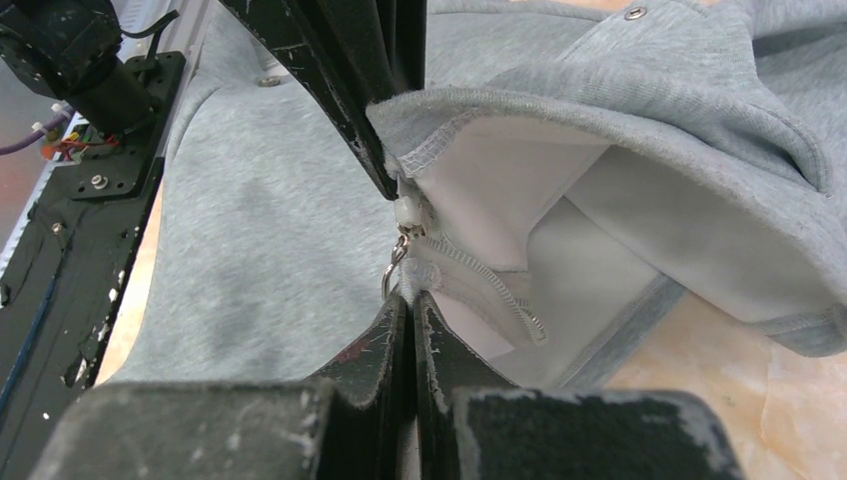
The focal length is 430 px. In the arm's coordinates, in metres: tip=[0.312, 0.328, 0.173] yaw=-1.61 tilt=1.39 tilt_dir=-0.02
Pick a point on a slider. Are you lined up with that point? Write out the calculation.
Slider: pixel (408, 214)
Going straight down, the gripper lands at: (412, 302)
Error right in the image ≈ 0.002 m
Error up in the image ≈ 0.017 m
Image right, in the arm's axes = (cos(yaw), sin(yaw)) = (cos(-1.61), sin(-1.61)) = (-0.039, -0.999)
Image up, in the arm's axes = (-sin(yaw), cos(yaw)) = (0.999, -0.039)
Move = error right * image right + error up * image up = 0.002 * (-0.039, -0.999) + 0.017 * (0.999, -0.039) = (0.017, -0.003) m
Target = tip + move = (0.312, 0.328) + (0.017, -0.003) = (0.329, 0.325) m
Distance to move = sqrt(0.017^2 + (-0.003)^2) = 0.017 m
Lined up (within 0.02 m)? 0.017 < 0.02, so yes
